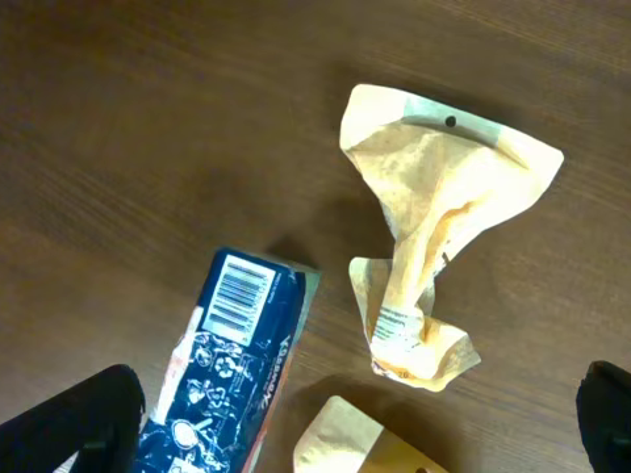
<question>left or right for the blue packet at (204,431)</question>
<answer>I'm going with left.</answer>
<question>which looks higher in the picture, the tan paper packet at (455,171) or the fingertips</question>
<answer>The tan paper packet at (455,171) is higher in the picture.</answer>
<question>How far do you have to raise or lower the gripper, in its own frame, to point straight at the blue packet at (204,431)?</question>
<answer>Move 13.2cm down.</answer>
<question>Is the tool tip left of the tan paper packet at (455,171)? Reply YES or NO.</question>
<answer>YES</answer>
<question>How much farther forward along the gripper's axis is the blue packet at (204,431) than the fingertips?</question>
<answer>9.6cm from the fingertips.</answer>
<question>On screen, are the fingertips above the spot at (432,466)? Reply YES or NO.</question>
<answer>YES.</answer>
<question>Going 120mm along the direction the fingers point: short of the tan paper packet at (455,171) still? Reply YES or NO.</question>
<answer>YES</answer>
